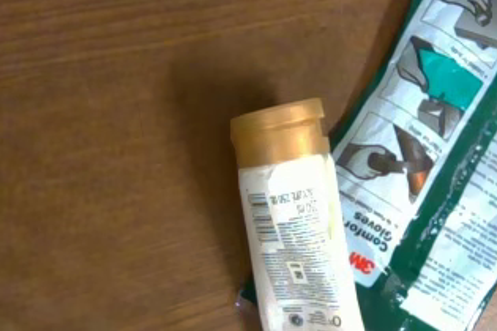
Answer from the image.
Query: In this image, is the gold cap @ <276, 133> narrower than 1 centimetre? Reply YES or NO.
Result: NO
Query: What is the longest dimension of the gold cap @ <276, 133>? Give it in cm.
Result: 4.1 centimetres
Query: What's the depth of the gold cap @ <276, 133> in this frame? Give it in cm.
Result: 24.0 centimetres
